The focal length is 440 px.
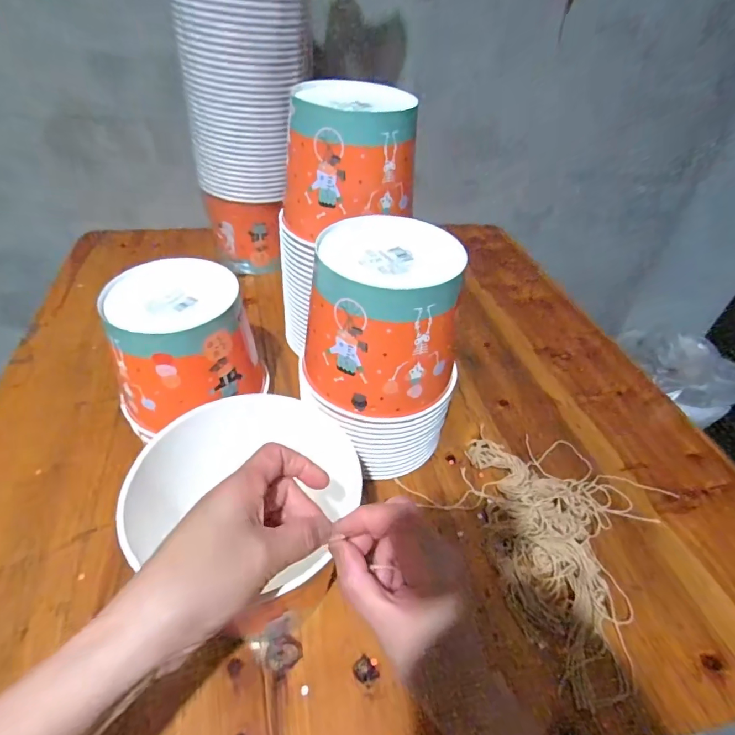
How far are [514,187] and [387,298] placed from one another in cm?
83.1

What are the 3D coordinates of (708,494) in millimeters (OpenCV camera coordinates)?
(376, 141, 485)

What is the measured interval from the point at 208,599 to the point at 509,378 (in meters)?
0.499

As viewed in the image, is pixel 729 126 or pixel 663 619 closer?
pixel 663 619

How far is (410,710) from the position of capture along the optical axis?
1.101 feet

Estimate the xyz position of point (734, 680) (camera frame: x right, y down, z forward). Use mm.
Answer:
(299, 255, 359)

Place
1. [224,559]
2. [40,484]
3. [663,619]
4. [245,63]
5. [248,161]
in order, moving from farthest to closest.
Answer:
[248,161]
[245,63]
[40,484]
[663,619]
[224,559]

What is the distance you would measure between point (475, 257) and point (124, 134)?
2.193ft

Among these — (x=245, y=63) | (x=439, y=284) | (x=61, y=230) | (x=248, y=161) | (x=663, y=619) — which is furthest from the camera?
(x=61, y=230)

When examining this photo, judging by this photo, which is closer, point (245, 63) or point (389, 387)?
point (389, 387)

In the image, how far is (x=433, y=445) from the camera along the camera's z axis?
492mm

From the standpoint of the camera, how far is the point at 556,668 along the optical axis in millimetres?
356

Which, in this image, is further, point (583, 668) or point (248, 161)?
point (248, 161)

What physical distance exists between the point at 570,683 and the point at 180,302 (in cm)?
48.3

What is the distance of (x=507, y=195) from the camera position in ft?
3.367

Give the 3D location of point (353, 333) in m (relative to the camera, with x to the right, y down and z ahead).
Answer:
(-0.012, -0.029, 0.369)

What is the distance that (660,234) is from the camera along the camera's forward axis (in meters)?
1.085

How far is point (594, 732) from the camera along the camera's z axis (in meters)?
0.327

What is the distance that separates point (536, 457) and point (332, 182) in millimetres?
382

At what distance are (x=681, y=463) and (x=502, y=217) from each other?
2.378ft

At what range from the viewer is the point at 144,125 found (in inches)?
30.49

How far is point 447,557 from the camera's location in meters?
0.424

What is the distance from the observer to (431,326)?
36.8cm
